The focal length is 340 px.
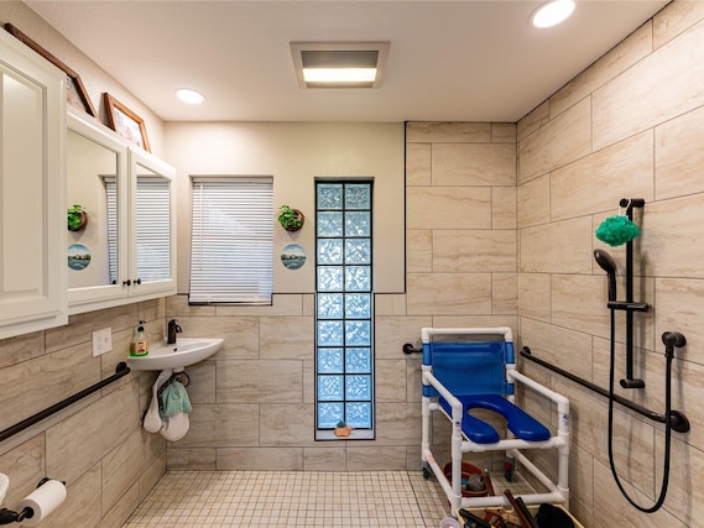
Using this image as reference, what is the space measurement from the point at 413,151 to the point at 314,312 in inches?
51.5

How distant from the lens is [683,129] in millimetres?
1303

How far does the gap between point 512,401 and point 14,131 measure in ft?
8.83

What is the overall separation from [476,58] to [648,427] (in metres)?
1.78

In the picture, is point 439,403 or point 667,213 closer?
point 667,213

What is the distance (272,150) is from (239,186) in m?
0.35

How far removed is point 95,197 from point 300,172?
4.04 feet

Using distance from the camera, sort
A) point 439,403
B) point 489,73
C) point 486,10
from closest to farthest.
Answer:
1. point 486,10
2. point 489,73
3. point 439,403

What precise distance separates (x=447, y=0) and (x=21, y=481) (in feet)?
7.92

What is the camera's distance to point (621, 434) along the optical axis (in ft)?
5.18

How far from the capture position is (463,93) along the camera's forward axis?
2.01 meters

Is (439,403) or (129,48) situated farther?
(439,403)

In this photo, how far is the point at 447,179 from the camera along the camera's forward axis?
94.9 inches

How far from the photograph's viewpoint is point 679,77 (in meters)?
1.31

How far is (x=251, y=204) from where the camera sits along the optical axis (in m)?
2.41

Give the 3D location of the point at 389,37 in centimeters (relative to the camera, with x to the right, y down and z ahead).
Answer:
(16, -99, 150)

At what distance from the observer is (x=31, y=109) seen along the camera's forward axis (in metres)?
1.05

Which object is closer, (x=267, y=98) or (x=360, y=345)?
(x=267, y=98)

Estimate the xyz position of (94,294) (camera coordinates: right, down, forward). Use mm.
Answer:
(-1089, 130, 1410)

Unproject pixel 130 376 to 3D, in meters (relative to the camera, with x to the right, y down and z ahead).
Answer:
(-1.29, 0.65, 1.94)

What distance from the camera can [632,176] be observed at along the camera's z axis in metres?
1.52

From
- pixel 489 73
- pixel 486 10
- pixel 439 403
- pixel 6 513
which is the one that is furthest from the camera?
pixel 439 403

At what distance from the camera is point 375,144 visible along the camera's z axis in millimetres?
2386
